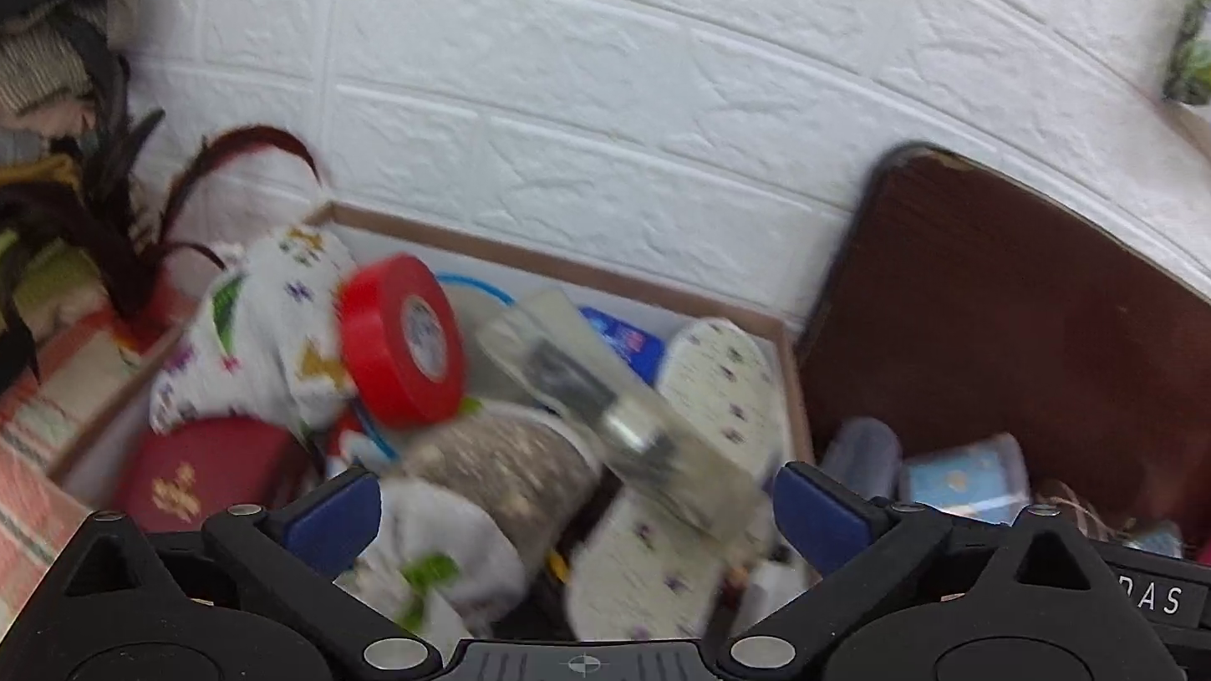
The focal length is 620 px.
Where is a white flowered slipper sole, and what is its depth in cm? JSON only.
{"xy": [722, 391], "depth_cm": 31.9}
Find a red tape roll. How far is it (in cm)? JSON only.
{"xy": [404, 341], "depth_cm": 23.7}
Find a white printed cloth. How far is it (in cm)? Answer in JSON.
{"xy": [279, 324], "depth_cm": 22.8}
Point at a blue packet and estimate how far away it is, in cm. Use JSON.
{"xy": [626, 341], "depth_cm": 30.9}
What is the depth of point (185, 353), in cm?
22.0
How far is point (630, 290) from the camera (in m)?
0.375
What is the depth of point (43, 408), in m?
0.304
